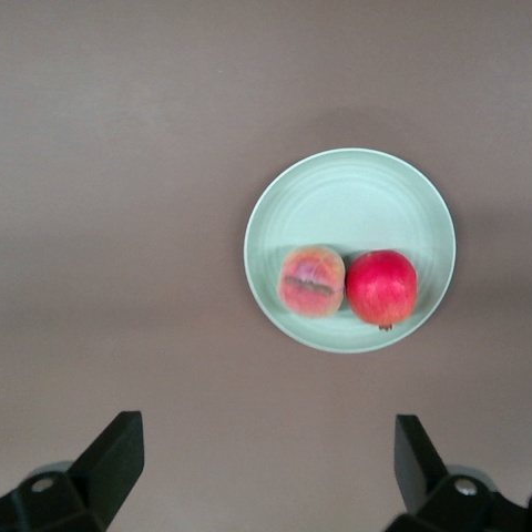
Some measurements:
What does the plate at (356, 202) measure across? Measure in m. 0.224m
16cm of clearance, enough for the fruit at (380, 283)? yes
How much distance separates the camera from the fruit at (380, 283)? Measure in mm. 420mm
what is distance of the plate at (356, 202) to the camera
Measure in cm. 45.9cm
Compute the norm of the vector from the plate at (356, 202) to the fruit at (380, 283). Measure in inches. 3.8in
